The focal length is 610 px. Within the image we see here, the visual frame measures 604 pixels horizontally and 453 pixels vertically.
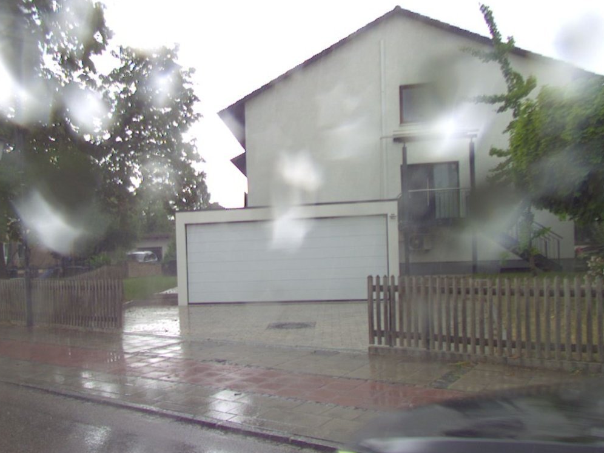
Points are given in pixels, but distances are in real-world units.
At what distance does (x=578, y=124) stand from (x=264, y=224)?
26.5 feet

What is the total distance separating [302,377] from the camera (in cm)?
1641

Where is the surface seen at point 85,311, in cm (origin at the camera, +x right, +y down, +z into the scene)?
(-455, 172, 1215)

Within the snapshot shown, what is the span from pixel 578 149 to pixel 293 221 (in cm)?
746

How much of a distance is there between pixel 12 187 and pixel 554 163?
13.1 m

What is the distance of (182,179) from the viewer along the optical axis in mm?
19085

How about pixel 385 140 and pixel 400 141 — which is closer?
pixel 400 141

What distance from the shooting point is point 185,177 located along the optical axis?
62.9ft

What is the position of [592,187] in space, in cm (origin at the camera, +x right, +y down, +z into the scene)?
(491, -61, 1156)

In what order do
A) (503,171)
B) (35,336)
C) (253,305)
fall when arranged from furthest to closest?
(503,171) > (253,305) > (35,336)

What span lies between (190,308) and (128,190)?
5.13 metres

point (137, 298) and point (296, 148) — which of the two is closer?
point (137, 298)

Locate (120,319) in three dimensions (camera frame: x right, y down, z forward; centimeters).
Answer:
(-361, 179, 1158)

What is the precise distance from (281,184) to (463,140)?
253 inches

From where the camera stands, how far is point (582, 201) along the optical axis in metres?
13.0

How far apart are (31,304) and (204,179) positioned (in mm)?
7974

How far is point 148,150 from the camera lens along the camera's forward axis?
18.6 metres

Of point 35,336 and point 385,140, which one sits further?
point 385,140

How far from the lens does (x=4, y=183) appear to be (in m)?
16.2

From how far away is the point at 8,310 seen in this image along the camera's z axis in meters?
13.6

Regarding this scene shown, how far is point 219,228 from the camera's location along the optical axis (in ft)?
55.2

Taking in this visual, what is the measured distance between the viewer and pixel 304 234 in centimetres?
1669

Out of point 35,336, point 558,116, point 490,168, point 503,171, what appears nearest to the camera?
point 558,116
